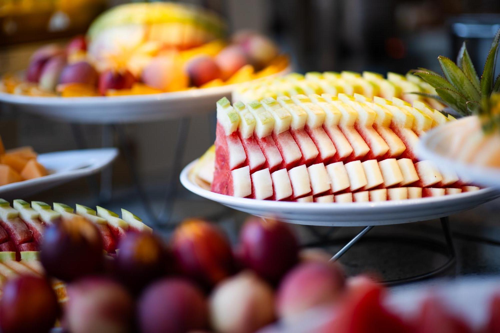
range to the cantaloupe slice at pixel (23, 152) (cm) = 117
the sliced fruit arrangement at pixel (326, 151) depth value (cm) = 96
